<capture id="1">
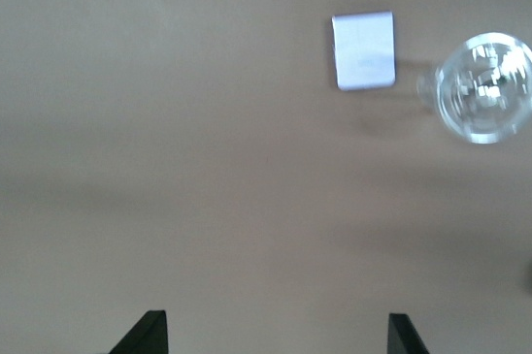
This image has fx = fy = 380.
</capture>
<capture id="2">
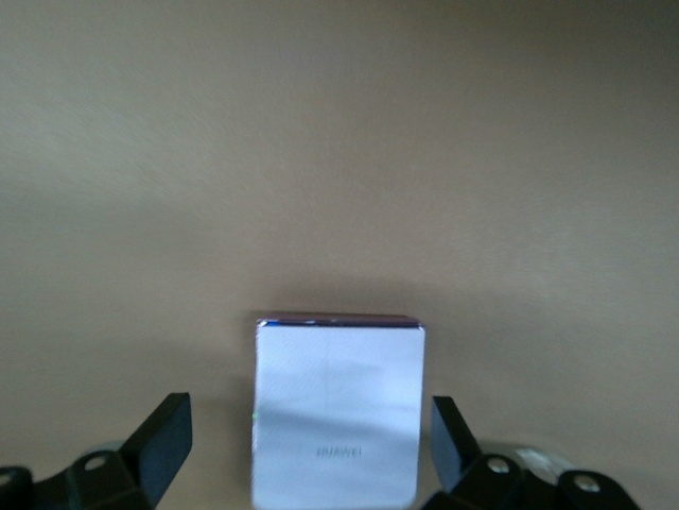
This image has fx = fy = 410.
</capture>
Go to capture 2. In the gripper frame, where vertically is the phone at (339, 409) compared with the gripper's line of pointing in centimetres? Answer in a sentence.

Moving 1 cm down aligns it.

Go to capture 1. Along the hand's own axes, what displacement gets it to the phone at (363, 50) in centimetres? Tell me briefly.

9 cm right, 19 cm up and 33 cm forward, gripper frame.

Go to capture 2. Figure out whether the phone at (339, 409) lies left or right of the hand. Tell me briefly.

Right for the phone at (339, 409).

